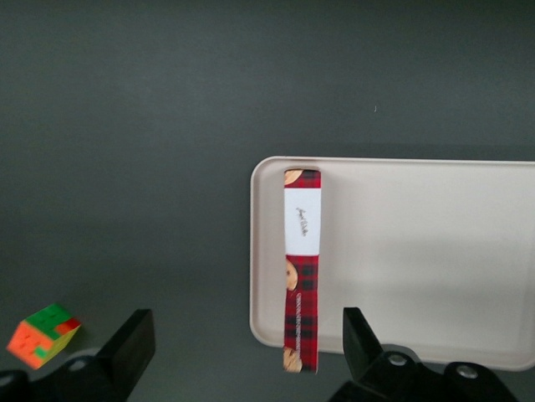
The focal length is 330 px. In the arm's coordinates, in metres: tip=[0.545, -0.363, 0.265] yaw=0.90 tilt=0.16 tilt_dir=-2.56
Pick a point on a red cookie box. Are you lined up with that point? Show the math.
Red cookie box: at (301, 266)
Spot straight below the gripper: (284, 234)
Gap right in the picture ≈ 0.018 m
Gap up in the picture ≈ -0.036 m
Picture right, in the arm's axes = (cos(yaw), sin(yaw)) = (cos(0.90), sin(0.90)) = (0.622, 0.783)
Picture up, in the arm's axes = (-sin(yaw), cos(yaw)) = (-0.783, 0.622)
Move = gap right * picture right + gap up * picture up = 0.018 * (0.622, 0.783) + (-0.036) * (-0.783, 0.622) = (0.039, -0.008) m
Goal = tip + move = (0.545, -0.363) + (0.039, -0.008) = (0.584, -0.371) m
Length of the move = sqrt(0.039^2 + (-0.008)^2) = 0.040 m
Lined up (within 0.02 m)? 0.040 >= 0.02, so no
